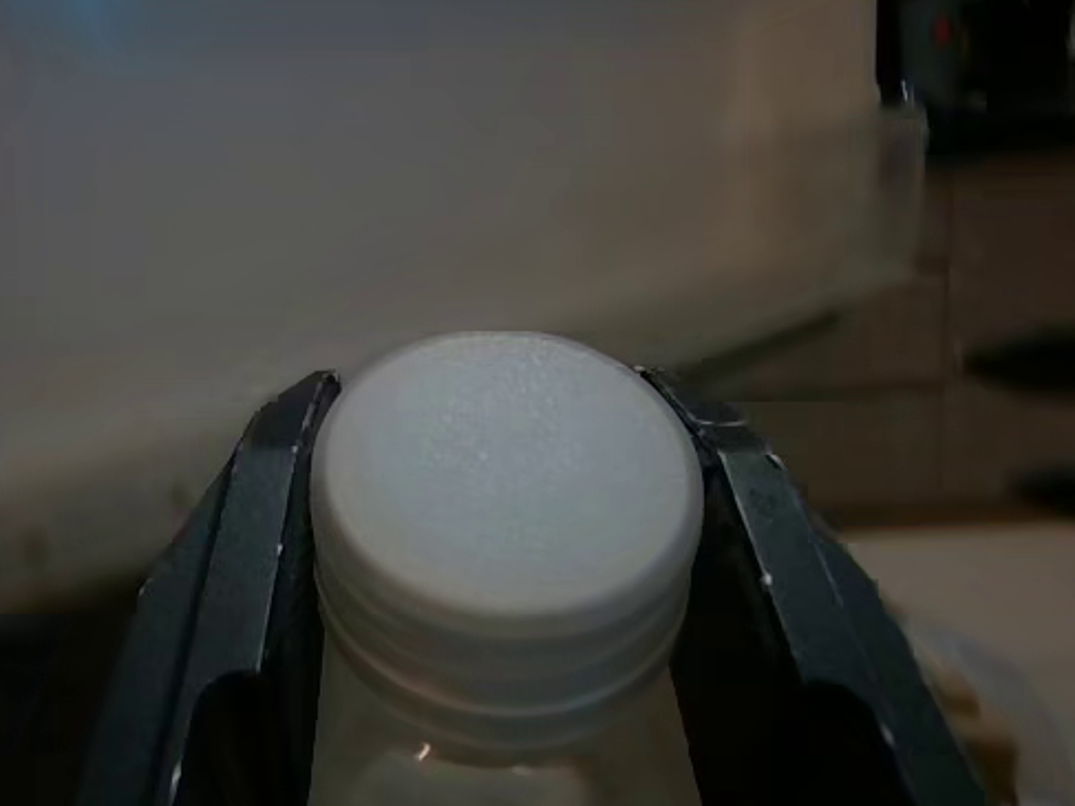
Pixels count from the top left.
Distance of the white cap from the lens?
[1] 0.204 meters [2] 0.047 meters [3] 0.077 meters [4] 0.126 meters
[3] 0.077 meters
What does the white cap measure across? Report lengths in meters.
0.032 meters.
